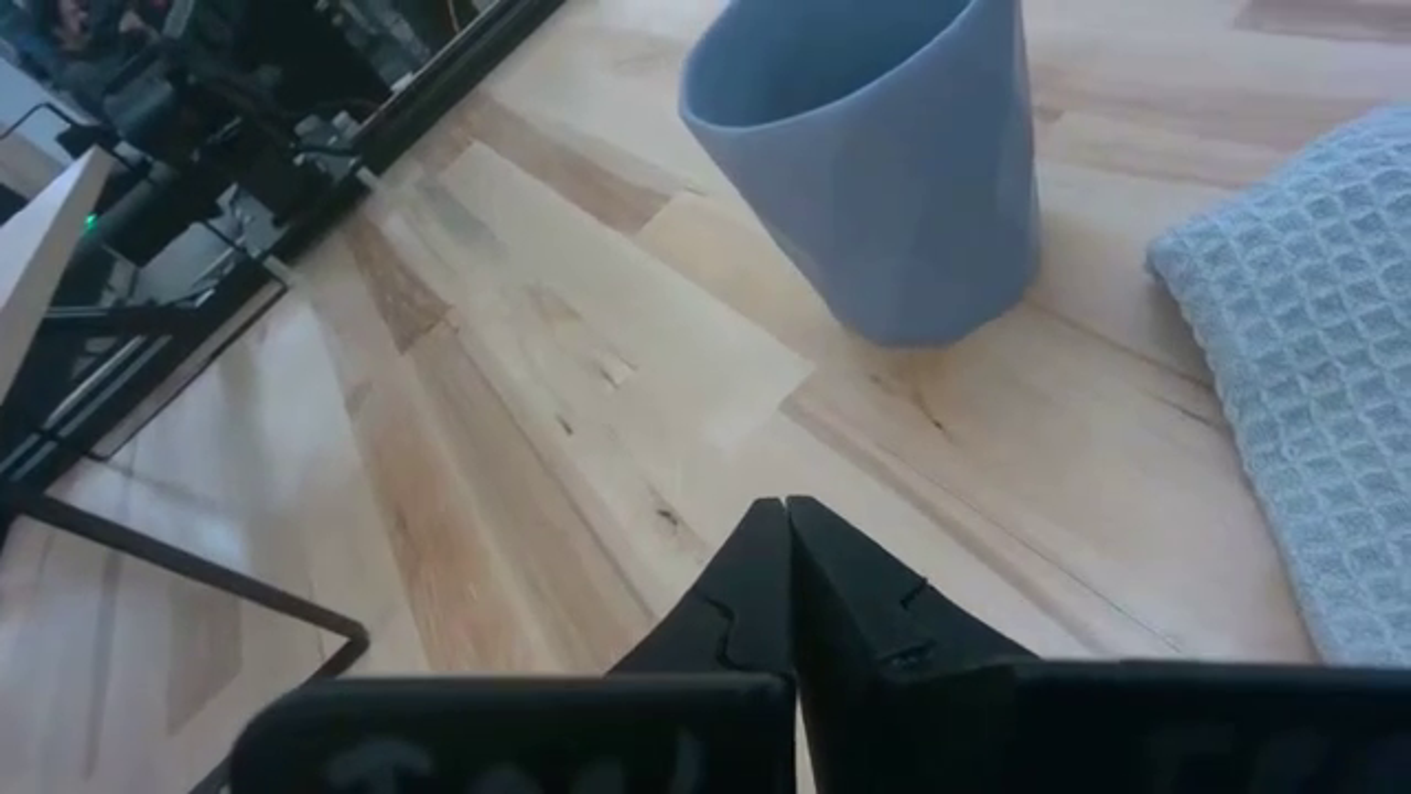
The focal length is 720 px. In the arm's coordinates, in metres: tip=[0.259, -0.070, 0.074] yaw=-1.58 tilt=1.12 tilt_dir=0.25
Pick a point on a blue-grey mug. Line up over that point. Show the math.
Blue-grey mug: at (916, 195)
Spot straight below the gripper: (926, 692)
Error right in the picture ≈ 0.033 m
Error up in the picture ≈ 0.097 m
Picture right, in the arm's axes = (cos(yaw), sin(yaw)) = (cos(-1.58), sin(-1.58)) = (-0.009, -1.000)
Picture up, in the arm's axes = (-sin(yaw), cos(yaw)) = (1.000, -0.009)
Move = error right * picture right + error up * picture up = 0.033 * (-0.009, -1.000) + 0.097 * (1.000, -0.009) = (0.097, -0.034) m
Target = tip + move = (0.259, -0.070) + (0.097, -0.034) = (0.356, -0.104) m
Length of the move = sqrt(0.097^2 + (-0.034)^2) = 0.103 m
Lined up before moving (within 0.02 m)? 0.103 >= 0.02, so no
